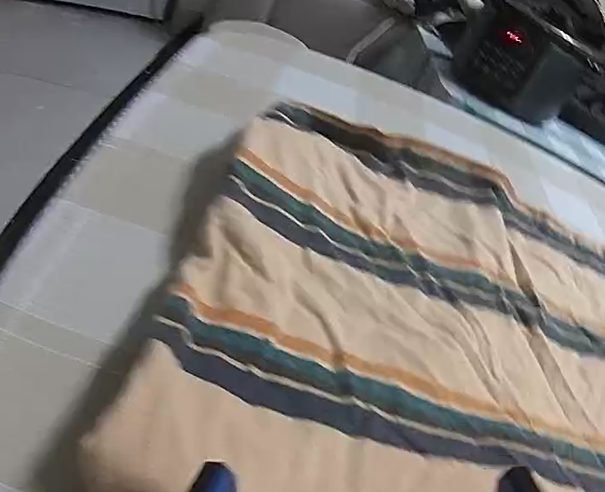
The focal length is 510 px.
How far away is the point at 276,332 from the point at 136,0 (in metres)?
2.011

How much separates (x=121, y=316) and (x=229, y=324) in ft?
0.169

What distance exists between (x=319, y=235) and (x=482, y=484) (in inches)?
6.92

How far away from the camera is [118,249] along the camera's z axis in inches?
10.14

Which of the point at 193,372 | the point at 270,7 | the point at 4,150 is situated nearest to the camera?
the point at 193,372

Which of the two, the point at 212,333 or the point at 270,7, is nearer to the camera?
the point at 212,333

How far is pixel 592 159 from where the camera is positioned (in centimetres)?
115.1

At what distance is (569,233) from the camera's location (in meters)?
0.457

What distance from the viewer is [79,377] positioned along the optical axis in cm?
19.6

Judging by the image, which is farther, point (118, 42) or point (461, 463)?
point (118, 42)

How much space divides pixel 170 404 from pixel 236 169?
16.9cm

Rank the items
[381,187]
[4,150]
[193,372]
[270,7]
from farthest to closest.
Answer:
[270,7] → [4,150] → [381,187] → [193,372]

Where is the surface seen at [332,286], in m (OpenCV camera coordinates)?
(0.017, 0.023, 0.291)

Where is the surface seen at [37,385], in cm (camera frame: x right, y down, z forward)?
(-11.0, 5.1, 18.5)

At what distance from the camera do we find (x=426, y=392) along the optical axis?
0.250 meters

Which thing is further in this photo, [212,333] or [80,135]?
[80,135]

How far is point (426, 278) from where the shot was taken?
12.88 inches

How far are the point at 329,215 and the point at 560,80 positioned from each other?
972 mm

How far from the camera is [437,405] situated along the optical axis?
0.809 ft

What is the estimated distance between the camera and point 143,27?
75.44 inches

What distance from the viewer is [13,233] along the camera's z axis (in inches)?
35.76

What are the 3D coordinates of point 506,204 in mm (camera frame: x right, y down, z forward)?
(178, -41, 428)

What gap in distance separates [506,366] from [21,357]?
266 millimetres
